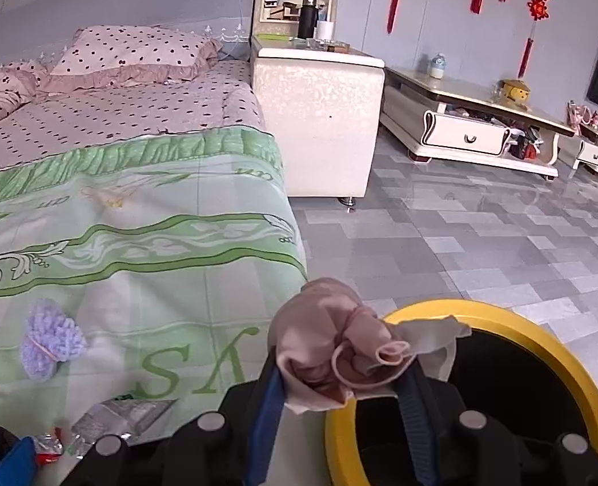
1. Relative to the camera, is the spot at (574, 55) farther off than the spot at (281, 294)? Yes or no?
Yes
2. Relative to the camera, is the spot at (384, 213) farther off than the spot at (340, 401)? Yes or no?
Yes
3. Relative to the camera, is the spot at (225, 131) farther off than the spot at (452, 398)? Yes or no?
Yes
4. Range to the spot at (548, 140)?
205.5 cm
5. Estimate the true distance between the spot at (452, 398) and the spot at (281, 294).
27.1 cm
